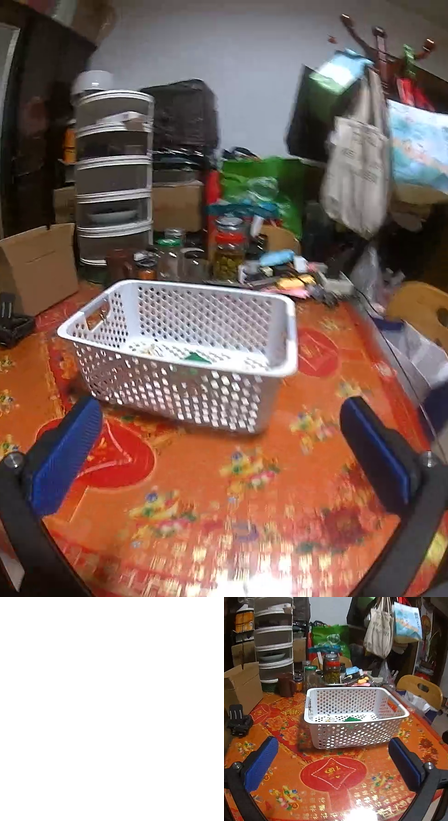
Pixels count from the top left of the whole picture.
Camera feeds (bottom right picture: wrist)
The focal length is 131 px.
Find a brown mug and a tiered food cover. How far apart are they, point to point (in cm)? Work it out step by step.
Brown mug: at (287, 685), depth ~ 65.0 cm
Tiered food cover: at (274, 637), depth ~ 59.4 cm
Offset in the image plane ~ 26.8 cm
Depth offset = 65.0 - 59.4 = 5.6 cm
Straight-line distance = sqrt(offset in the image plane**2 + depth offset**2) = sqrt(26.8**2 + 5.6**2) = 27.4 cm
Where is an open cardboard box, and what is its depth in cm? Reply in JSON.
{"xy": [239, 688], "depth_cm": 43.6}
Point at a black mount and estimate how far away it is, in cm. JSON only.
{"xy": [238, 722], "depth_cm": 38.7}
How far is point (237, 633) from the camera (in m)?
0.870
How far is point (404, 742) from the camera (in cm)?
41.0
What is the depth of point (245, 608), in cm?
81.3
